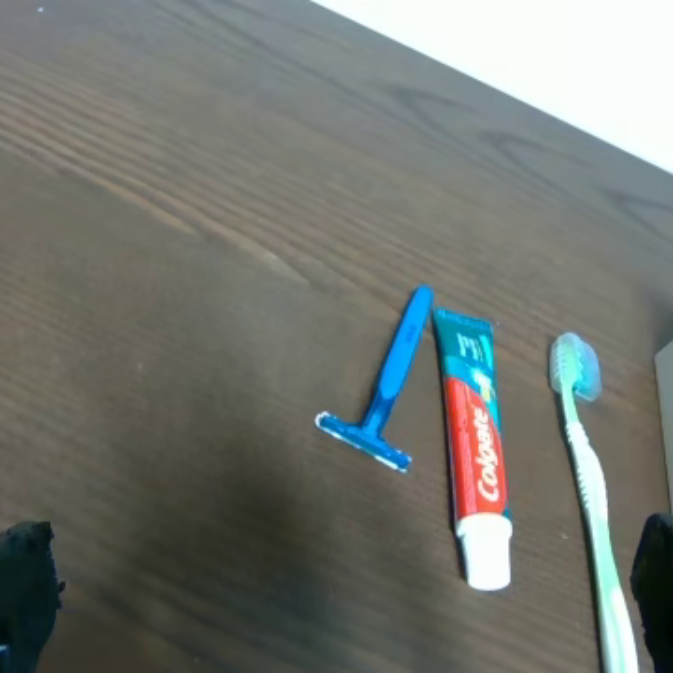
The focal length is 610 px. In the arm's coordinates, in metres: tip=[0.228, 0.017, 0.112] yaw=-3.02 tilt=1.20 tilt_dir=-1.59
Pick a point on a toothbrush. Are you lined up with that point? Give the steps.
Toothbrush: pixel (584, 466)
Going straight down, the gripper lands: below the image
Error right in the image: about 0.173 m
Error up in the image: about 0.111 m
Image right, in the arm's axes = (cos(yaw), sin(yaw)) = (cos(-3.02), sin(-3.02)) = (-0.993, -0.121)
Image up, in the arm's axes = (-sin(yaw), cos(yaw)) = (0.121, -0.993)
Move = error right * image right + error up * image up = 0.173 * (-0.993, -0.121) + 0.111 * (0.121, -0.993) = (-0.158, -0.131) m
New position = tip + move = (0.228, 0.017) + (-0.158, -0.131) = (0.070, -0.114) m
Distance to move = sqrt((-0.158)^2 + (-0.131)^2) = 0.205 m
Lined up (within 0.02 m)? 0.205 >= 0.02, so no
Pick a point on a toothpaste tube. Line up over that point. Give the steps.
Toothpaste tube: pixel (473, 445)
Going straight down, the gripper lands: below the image
Error right in the image: about 0.105 m
Error up in the image: about 0.103 m
Image right, in the arm's axes = (cos(yaw), sin(yaw)) = (cos(-3.02), sin(-3.02)) = (-0.993, -0.121)
Image up, in the arm's axes = (-sin(yaw), cos(yaw)) = (0.121, -0.993)
Move = error right * image right + error up * image up = 0.105 * (-0.993, -0.121) + 0.103 * (0.121, -0.993) = (-0.092, -0.115) m
New position = tip + move = (0.228, 0.017) + (-0.092, -0.115) = (0.136, -0.098) m
Distance to move = sqrt((-0.092)^2 + (-0.115)^2) = 0.147 m
Lined up before the move (within 0.02 m)? 0.147 >= 0.02, so no
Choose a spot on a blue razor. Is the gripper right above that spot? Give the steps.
Blue razor: pixel (386, 382)
Going straight down, the gripper lands: below the image
Error right in the image: about 0.070 m
Error up in the image: about 0.136 m
Image right, in the arm's axes = (cos(yaw), sin(yaw)) = (cos(-3.02), sin(-3.02)) = (-0.993, -0.121)
Image up, in the arm's axes = (-sin(yaw), cos(yaw)) = (0.121, -0.993)
Move = error right * image right + error up * image up = 0.070 * (-0.993, -0.121) + 0.136 * (0.121, -0.993) = (-0.053, -0.144) m
New position = tip + move = (0.228, 0.017) + (-0.053, -0.144) = (0.175, -0.127) m
Distance to move = sqrt((-0.053)^2 + (-0.144)^2) = 0.153 m
Lined up (within 0.02 m)? 0.153 >= 0.02, so no
